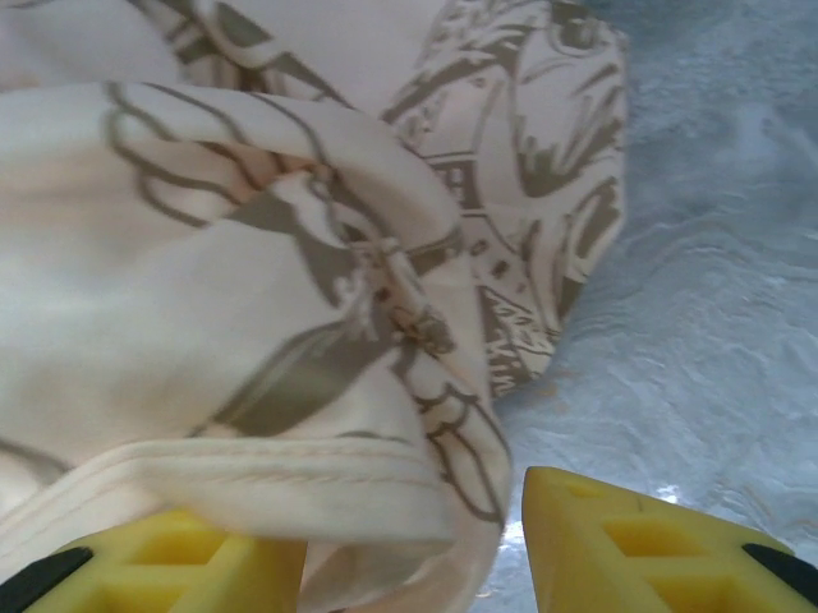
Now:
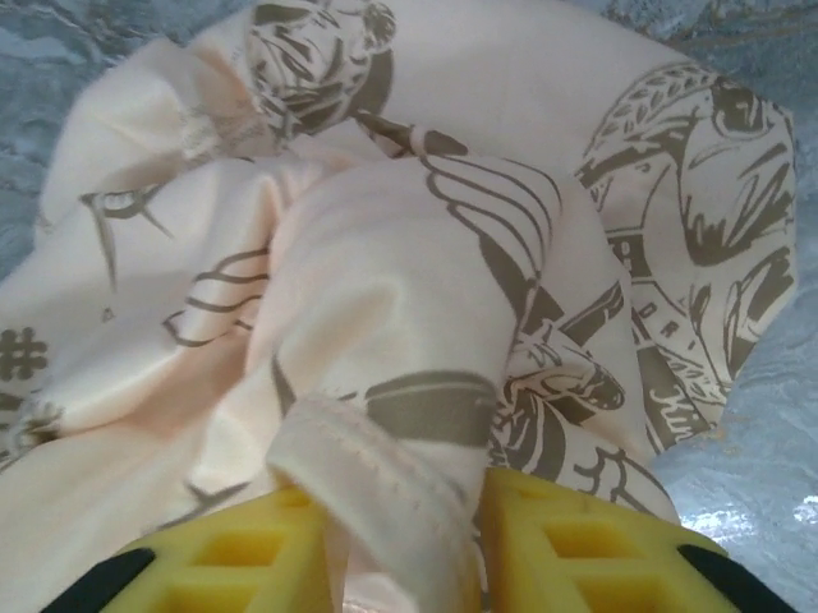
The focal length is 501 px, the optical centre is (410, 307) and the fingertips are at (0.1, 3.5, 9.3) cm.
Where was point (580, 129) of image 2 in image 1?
[413, 34]
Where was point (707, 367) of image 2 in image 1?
[536, 313]
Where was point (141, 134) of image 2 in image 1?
out of view
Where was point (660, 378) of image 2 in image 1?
[482, 319]
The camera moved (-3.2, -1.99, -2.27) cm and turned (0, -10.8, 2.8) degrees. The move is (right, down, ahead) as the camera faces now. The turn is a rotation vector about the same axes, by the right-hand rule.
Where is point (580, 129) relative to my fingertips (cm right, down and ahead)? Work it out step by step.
Same point in image 1: (413, 34)
Lens distortion: small
With the camera's turn undone = (413, 34) rotated by (0, 10.8, -2.8) degrees = (495, 27)
Shift in y = 27 - 129 = -102 px
Pixels from centre = 27 - 307 = -280 px
Depth = (focal length * move down - pixels from centre * move ahead) / shift = (501 * (-1.99) - (-280) * (-2.27)) / (-102) = (-996.99 - 635.6) / (-102) = -1632.59 / (-102) = 16.0 cm
Right of the camera = (x - centre x) * depth / focal length = (580 - 410) * 16.0 / 501 = 5.4 cm
Down from the camera = (y - centre y) * depth / focal length = (129 - 307) * 16.0 / 501 = -5.7 cm
Offset = (right, down, depth) - fingertips = (5.4, -5.7, 16.0) - (0.1, 3.5, 9.3) = (5.3, -9.2, 6.7) cm
Would closing now pinch that exact spot? no
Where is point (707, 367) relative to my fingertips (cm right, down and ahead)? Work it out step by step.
Same point in image 1: (536, 313)
Lens distortion: small
With the camera's turn undone = (536, 313) rotated by (0, 10.8, -2.8) degrees = (643, 304)
Shift in x = 643 - 707 = -64 px
Pixels from centre = 643 - 410 = 233 px
Depth = (focal length * move right - pixels from centre * move ahead) / shift = (501 * (-3.2) - 233 * (-2.27)) / (-64) = (-1603.2 - (-528.91)) / (-64) = -1074.29 / (-64) = 16.8 cm
Right of the camera = (x - centre x) * depth / focal length = (707 - 410) * 16.8 / 501 = 10.0 cm
Down from the camera = (y - centre y) * depth / focal length = (367 - 307) * 16.8 / 501 = 2.0 cm
Offset = (right, down, depth) - fingertips = (10.0, 2.0, 16.8) - (0.1, 3.5, 9.3) = (9.9, -1.5, 7.5) cm
Would closing now pinch that exact spot? no
